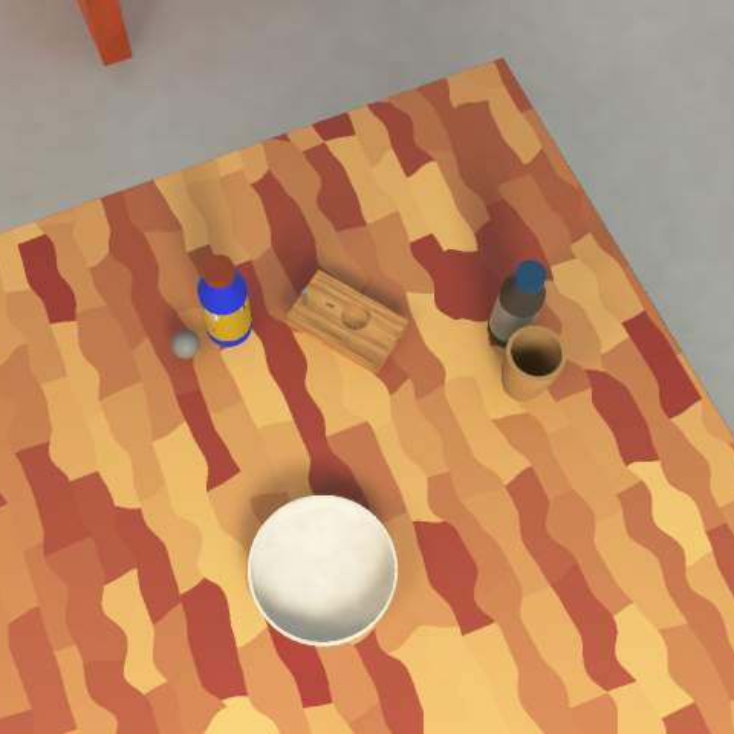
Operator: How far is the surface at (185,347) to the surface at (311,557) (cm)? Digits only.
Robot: 25.0
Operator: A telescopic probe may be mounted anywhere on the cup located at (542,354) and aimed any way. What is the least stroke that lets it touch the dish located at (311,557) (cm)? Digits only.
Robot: 19.0
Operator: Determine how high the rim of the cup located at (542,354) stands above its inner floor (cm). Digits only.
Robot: 7.9
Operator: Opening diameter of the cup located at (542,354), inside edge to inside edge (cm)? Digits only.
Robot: 5.0
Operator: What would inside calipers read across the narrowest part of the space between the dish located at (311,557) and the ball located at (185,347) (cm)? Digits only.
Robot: 19.1
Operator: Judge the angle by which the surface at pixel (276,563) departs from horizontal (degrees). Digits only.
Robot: 0
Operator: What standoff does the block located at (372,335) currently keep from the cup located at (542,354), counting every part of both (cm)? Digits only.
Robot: 10.9
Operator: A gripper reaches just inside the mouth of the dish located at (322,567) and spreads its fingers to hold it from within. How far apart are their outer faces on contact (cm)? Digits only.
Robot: 13.6
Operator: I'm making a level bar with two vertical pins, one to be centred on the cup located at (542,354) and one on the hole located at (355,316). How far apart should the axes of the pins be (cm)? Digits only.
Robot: 18.6
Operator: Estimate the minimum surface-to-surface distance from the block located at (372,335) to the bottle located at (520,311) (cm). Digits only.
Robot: 8.6
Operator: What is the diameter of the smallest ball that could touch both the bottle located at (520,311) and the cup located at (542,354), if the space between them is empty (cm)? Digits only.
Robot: 1.2
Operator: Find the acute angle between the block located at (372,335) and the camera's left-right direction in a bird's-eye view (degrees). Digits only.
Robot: 31
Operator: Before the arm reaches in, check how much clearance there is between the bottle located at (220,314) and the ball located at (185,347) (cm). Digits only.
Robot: 1.2
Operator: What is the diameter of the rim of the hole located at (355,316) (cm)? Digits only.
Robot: 3.1
